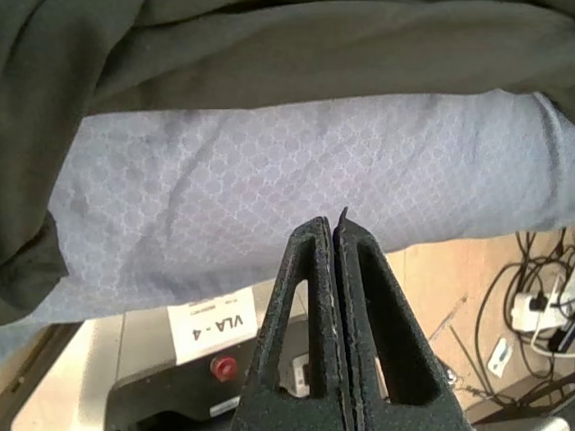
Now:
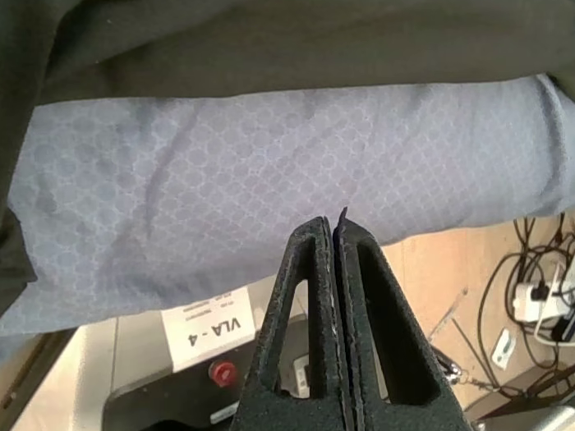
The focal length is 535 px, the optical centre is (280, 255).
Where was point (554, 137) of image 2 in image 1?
[554, 157]
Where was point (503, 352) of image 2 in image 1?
[499, 360]
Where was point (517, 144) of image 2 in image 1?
[517, 165]
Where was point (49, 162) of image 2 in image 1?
[85, 168]
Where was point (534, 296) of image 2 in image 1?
[532, 306]
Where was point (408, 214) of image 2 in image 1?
[411, 225]
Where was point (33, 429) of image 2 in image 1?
[39, 414]
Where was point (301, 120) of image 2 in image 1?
[314, 136]
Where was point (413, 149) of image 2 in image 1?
[418, 167]
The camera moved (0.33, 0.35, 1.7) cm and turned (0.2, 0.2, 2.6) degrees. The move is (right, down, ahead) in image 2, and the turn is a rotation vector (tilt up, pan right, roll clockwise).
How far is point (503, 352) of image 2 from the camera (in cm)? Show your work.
Match in image 1: (499, 360)
Lens distortion: small
Without the rotation = (499, 360) rotated by (-0.2, -0.2, -2.6) degrees = (502, 352)
Parallax in x = 502 - 503 = -1 px, too small to triangulate
Estimated depth: about 132.7 cm
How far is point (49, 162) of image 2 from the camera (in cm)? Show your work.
Match in image 1: (85, 168)
Lens distortion: small
Without the rotation = (85, 168) rotated by (-0.2, -0.2, -2.6) degrees = (79, 179)
Parallax in x = 79 - 49 = 30 px
Pixels from centre = 79 - 280 = -201 px
Depth = (focal length * move right - pixels from centre * move ahead) / parallax = (535 * 0.33 - (-201) * 1.7) / 30 = (176.55 - (-341.7)) / 30 = 518.25 / 30 = 17.3 cm
